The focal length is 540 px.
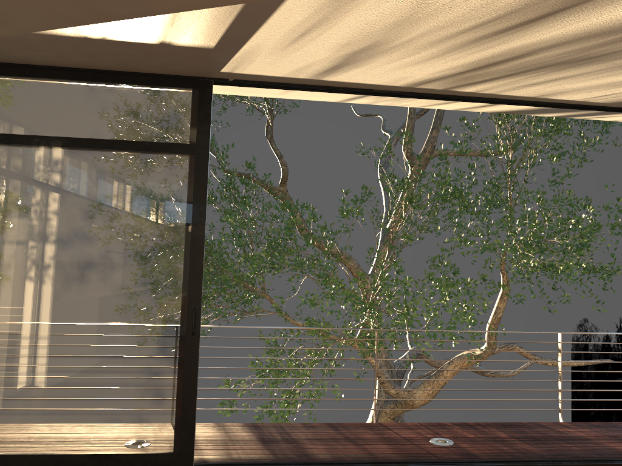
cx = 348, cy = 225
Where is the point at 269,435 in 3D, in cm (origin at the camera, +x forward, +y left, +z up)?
(402, 59, -158)

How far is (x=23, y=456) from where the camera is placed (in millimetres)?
3204

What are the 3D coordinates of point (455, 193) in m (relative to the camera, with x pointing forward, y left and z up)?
(8.32, -1.65, 0.48)

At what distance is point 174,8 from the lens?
213 cm

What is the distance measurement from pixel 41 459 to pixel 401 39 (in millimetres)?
3157

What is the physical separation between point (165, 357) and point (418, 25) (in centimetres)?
247

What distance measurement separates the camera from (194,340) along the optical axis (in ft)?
11.1

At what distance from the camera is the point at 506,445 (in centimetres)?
397

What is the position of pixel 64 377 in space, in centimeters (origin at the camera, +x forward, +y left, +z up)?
(327, 173, -93)

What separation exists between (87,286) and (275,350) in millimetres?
5222

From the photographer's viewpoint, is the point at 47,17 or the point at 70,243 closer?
the point at 47,17

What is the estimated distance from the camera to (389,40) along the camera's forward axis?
2417 millimetres

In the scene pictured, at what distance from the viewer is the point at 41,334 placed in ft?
10.7

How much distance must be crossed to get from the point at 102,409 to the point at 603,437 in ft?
12.1

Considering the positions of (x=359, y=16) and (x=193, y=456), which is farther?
(x=193, y=456)

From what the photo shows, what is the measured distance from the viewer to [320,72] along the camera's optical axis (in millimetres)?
3175

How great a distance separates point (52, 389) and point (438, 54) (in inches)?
117

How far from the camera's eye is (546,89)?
3331 millimetres

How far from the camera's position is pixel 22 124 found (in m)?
3.36

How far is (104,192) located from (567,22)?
2.78m

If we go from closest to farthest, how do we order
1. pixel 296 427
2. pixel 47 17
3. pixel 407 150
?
pixel 47 17 < pixel 296 427 < pixel 407 150

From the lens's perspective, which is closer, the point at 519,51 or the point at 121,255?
the point at 519,51

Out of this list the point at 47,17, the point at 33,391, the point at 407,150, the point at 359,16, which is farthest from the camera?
the point at 407,150
